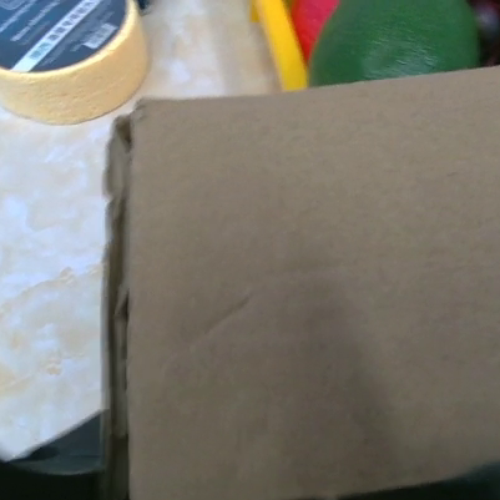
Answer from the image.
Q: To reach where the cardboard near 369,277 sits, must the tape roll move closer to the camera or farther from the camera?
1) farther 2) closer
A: 2
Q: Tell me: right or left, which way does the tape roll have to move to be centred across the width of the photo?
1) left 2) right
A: 2
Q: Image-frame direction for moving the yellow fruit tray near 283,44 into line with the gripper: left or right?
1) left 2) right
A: 1
